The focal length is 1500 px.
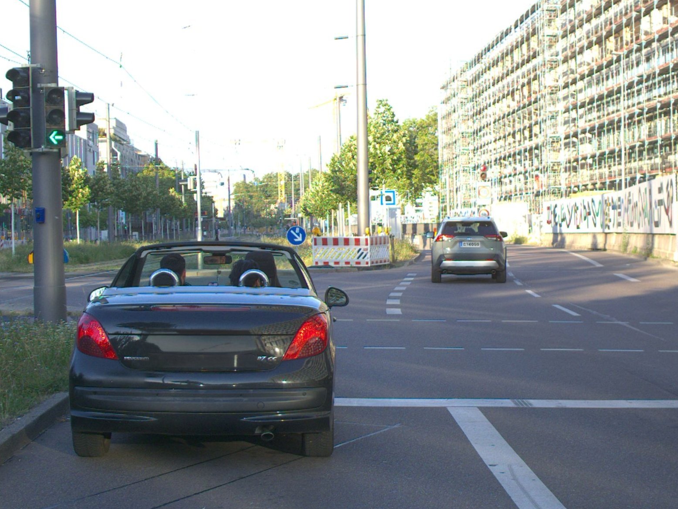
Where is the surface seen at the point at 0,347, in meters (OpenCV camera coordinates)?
(-3.12, 0.85, 13.74)

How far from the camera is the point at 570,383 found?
14.1 meters

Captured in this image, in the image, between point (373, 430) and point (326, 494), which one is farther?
point (373, 430)

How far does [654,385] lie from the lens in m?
14.1

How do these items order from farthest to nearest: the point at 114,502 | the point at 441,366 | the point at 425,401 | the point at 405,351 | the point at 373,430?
the point at 405,351, the point at 441,366, the point at 425,401, the point at 373,430, the point at 114,502

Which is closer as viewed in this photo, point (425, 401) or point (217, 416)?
point (217, 416)

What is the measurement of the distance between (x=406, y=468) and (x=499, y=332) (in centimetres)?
1098

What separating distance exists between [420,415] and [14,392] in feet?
10.3

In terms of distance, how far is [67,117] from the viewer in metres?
19.7

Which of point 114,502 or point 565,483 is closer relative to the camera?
point 114,502

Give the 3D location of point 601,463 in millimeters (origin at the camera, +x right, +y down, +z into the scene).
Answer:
(1670, 1319, 9570)

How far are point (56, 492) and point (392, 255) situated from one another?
40.9 m

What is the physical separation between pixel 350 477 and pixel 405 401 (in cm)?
370

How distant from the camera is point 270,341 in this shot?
29.9ft

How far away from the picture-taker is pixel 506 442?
10.4 m

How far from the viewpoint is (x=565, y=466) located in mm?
9433

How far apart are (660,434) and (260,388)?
3440mm

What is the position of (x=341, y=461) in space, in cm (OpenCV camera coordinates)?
(2, 129, 944)

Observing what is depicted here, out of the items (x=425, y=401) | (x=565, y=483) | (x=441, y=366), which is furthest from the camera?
(x=441, y=366)

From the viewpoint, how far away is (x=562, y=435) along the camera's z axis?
1088 cm

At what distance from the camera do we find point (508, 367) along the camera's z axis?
15635 mm

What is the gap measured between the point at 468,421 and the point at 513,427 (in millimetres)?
448

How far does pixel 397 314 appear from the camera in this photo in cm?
2441
